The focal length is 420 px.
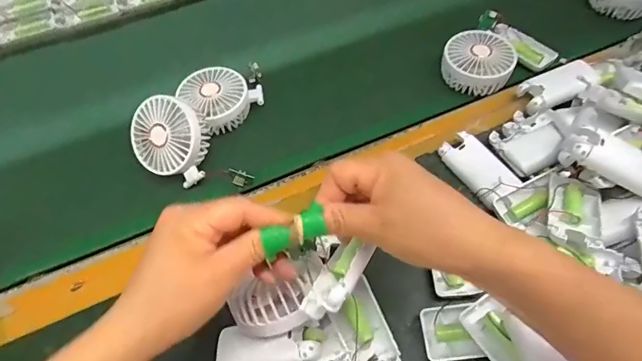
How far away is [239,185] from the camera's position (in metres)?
0.470

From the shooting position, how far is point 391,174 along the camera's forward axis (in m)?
0.264

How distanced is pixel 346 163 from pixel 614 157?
0.852ft

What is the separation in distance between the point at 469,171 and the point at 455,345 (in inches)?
6.96

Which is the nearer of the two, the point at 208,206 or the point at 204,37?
the point at 208,206

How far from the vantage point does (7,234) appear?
52.3 cm

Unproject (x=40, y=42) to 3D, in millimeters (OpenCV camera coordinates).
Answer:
(-420, -207, 628)

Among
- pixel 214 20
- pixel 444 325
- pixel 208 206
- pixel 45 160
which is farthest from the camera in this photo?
pixel 214 20

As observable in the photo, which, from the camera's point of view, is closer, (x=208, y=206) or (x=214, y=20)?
(x=208, y=206)

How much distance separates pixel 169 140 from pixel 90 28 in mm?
316

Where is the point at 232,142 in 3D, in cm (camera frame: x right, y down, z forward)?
(-11.8, -5.1, 56.3)

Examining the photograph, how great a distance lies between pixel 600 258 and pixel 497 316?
0.114 metres

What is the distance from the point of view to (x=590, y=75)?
1.600 ft

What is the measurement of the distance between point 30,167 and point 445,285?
53.2cm

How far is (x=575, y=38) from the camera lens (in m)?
0.553

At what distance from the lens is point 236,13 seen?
68.4 cm

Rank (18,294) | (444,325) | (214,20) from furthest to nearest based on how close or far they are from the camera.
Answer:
(214,20) → (18,294) → (444,325)

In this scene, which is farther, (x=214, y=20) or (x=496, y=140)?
(x=214, y=20)

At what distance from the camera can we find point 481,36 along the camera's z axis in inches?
20.89

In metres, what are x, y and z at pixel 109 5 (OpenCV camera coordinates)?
(-0.326, -0.269, 0.647)

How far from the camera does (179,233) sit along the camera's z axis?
0.253 meters

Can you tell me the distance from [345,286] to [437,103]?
34.2 centimetres

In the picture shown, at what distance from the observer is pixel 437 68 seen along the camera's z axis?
0.554 metres
